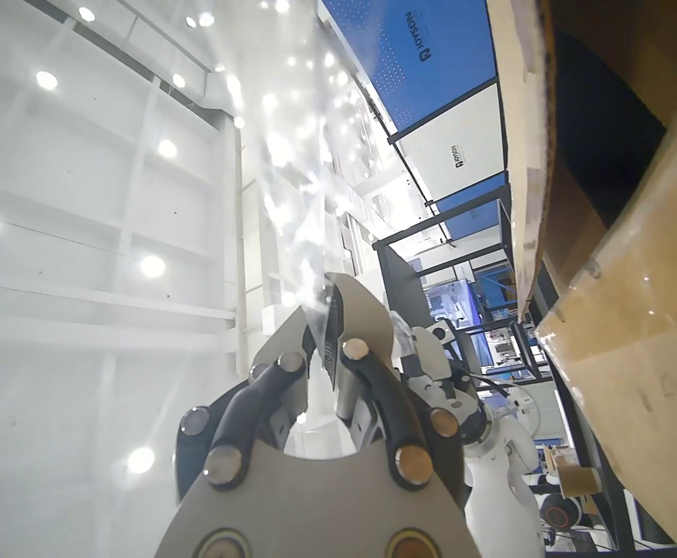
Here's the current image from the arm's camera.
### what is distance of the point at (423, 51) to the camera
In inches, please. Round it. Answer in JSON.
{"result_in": 69}

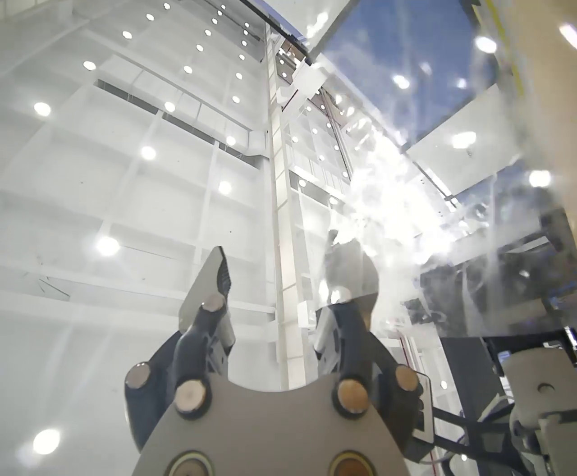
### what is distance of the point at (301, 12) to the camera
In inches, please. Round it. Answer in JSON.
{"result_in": 57}

